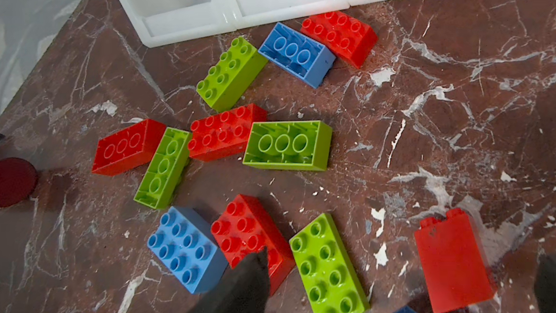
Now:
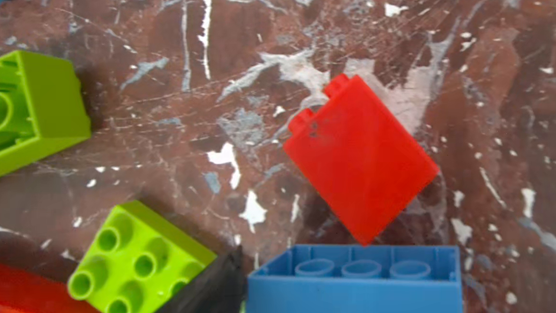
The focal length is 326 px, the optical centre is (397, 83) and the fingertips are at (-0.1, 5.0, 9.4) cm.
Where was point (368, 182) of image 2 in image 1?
[451, 281]
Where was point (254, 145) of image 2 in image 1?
[396, 218]
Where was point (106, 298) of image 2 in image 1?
[302, 258]
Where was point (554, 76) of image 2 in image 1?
out of view
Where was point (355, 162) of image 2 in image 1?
[448, 264]
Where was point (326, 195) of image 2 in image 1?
[425, 275]
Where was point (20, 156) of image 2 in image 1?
[298, 167]
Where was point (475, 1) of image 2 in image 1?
out of view
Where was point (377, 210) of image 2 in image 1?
[449, 300]
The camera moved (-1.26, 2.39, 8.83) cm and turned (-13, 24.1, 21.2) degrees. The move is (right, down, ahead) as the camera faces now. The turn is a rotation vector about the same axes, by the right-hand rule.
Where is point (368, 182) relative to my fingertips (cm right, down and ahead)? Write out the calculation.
In image 1: (451, 281)
Lens distortion: small
Corrected for the turn = (451, 281) rotated by (13, -24.1, -21.2) degrees = (364, 184)
Parallax in x = 364 - 368 = -4 px, too small to triangulate
Depth by eye ≈ 10.0 cm
Right of the camera ≈ -0.9 cm
Down from the camera ≈ 2.8 cm
From the fingertips = (right, down, depth) - fingertips = (-0.9, 2.8, 10.0) - (-0.1, 5.0, 9.4) = (-0.8, -2.2, 0.6) cm
Between the fingers? maybe
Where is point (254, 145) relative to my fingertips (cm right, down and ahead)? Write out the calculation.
In image 1: (396, 218)
Lens distortion: small, but non-square pixels can throw off triangulation
Depth by eye ≈ 13.2 cm
Right of the camera = (x - centre x) × depth / focal length = (254 - 397) × 13.2 / 326 = -5.8 cm
Down from the camera = (y - centre y) × depth / focal length = (145 - 83) × 13.2 / 326 = 2.5 cm
From the fingertips = (right, down, depth) - fingertips = (-5.8, 2.5, 13.2) - (-0.1, 5.0, 9.4) = (-5.7, -2.5, 3.8) cm
Between the fingers? no
